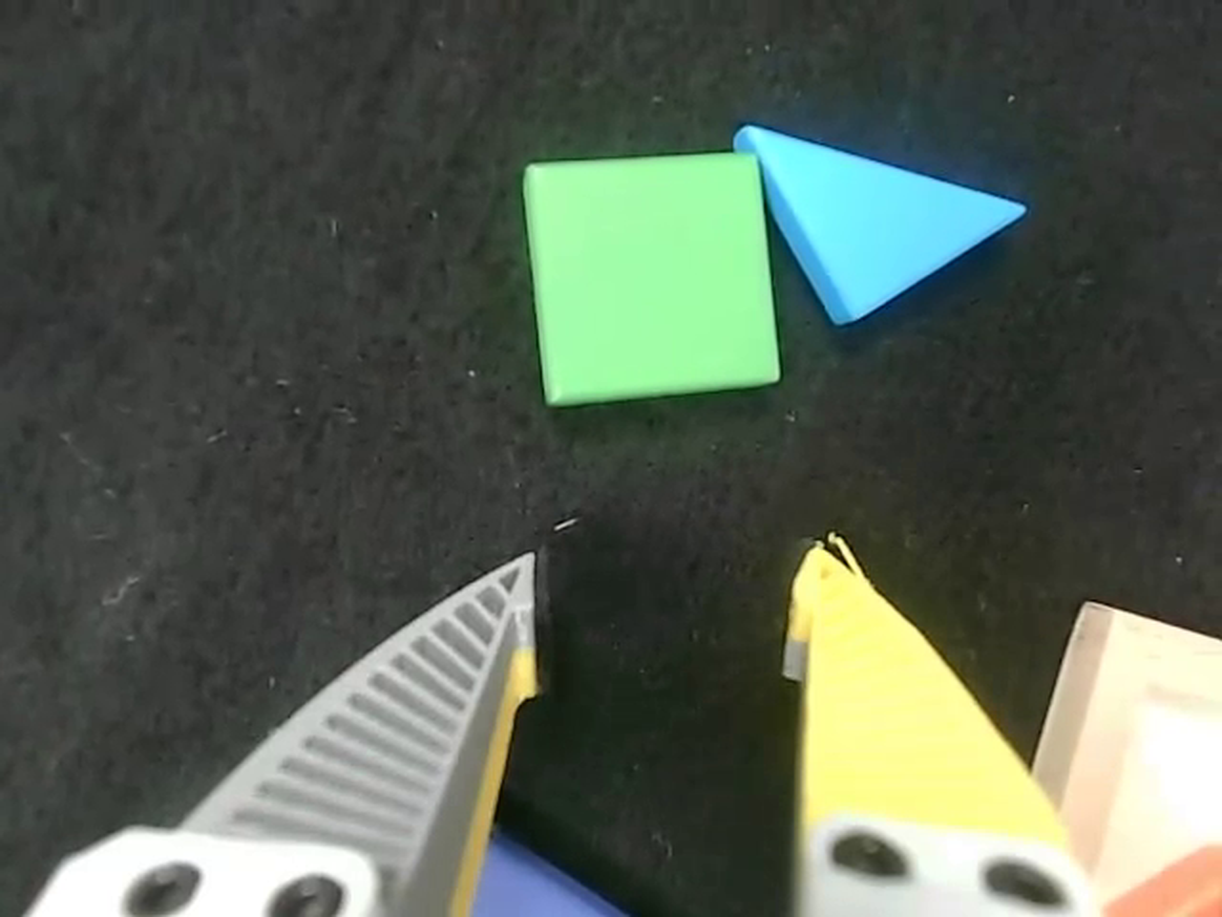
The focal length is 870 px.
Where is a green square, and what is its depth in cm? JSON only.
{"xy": [646, 247], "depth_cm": 13.3}
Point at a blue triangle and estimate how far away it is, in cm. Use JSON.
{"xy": [871, 228], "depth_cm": 13.9}
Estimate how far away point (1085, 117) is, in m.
0.15
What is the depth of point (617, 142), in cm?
14.2
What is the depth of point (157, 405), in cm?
13.2
